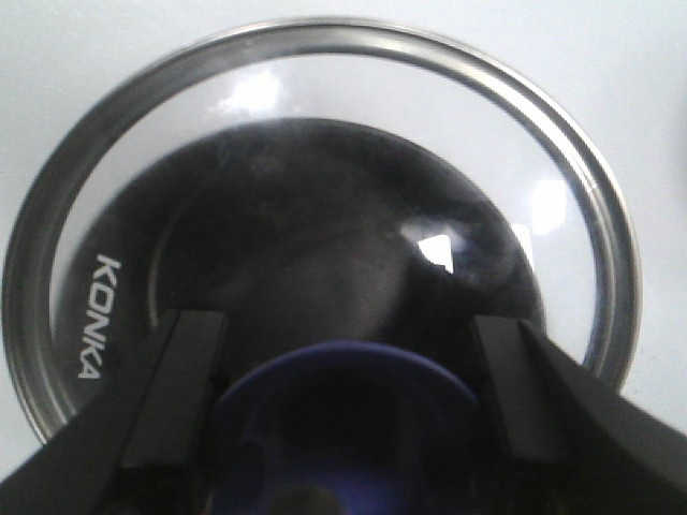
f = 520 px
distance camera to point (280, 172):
19.6 centimeters
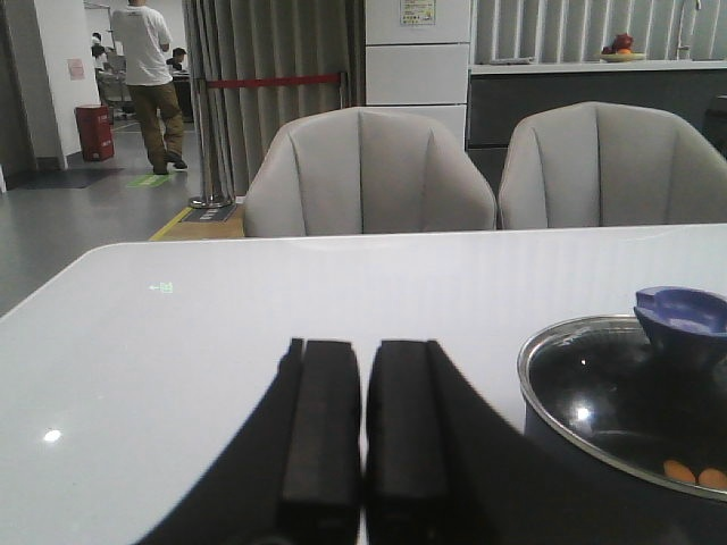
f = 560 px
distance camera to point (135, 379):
50.0 centimeters
